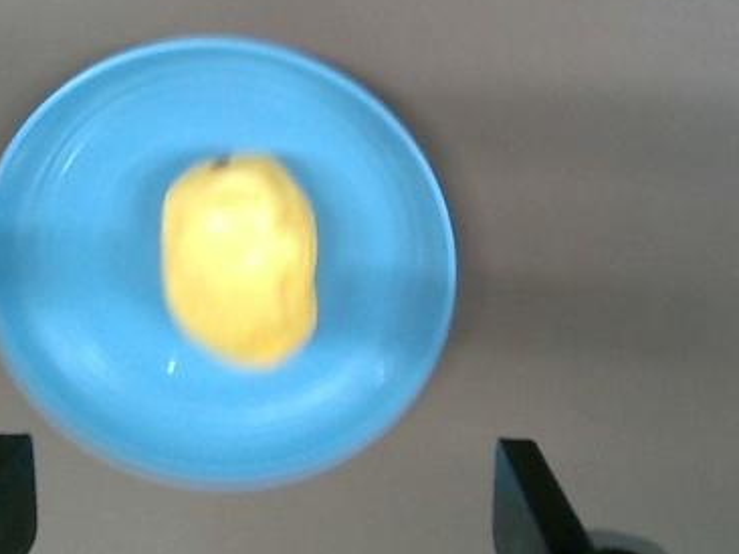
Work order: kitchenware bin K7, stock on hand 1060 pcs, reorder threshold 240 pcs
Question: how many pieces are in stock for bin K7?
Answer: 1060 pcs

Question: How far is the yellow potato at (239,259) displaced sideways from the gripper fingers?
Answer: About 20mm left.

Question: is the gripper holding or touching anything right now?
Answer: No, the gripper is open and nothing is between its fingers.

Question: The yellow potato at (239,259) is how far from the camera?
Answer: It's roughly 292mm from the lens.

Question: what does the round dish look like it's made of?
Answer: It looks like smooth, glossy plastic or a glazed material.

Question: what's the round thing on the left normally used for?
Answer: It's normally used for serving or holding food.

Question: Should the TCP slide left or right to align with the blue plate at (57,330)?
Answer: Left, no doubt.

